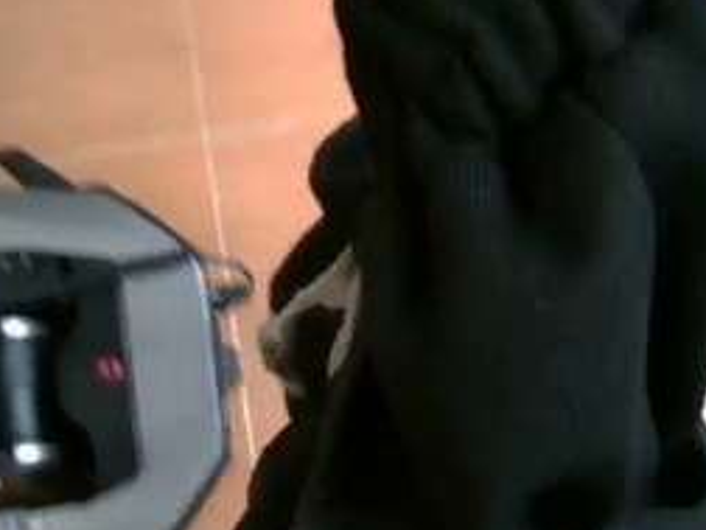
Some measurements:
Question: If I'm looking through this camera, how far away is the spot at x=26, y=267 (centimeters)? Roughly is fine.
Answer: Around 112 centimeters.

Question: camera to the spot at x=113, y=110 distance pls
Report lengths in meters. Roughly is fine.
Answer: Around 1.38 meters.

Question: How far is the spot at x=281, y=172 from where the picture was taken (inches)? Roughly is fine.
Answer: Around 53 inches.

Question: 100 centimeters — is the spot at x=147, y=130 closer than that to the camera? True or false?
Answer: False.

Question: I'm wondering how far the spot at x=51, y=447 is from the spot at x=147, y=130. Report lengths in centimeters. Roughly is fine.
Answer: Around 50 centimeters.

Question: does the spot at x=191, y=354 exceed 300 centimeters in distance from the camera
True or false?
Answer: False.

